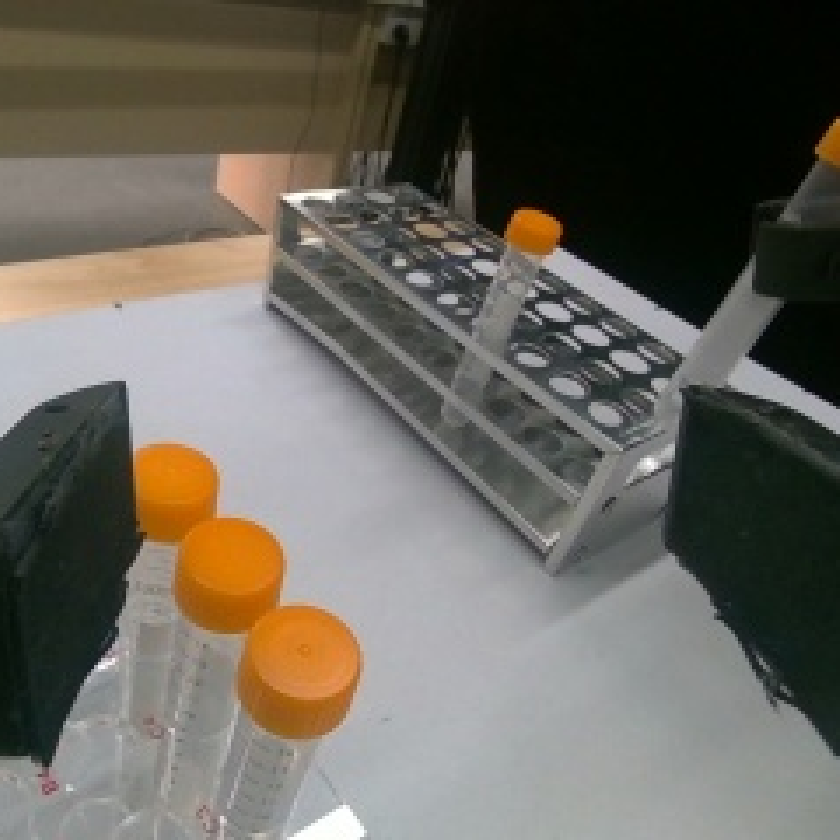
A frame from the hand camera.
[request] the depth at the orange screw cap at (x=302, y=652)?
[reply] 131mm, roughly.
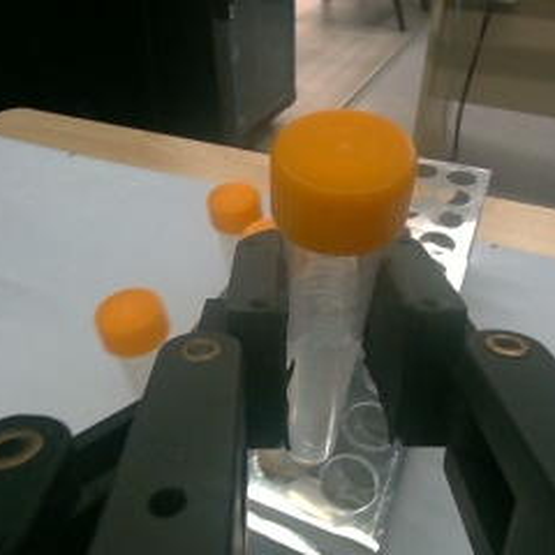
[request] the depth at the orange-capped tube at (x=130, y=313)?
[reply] 152mm, roughly.
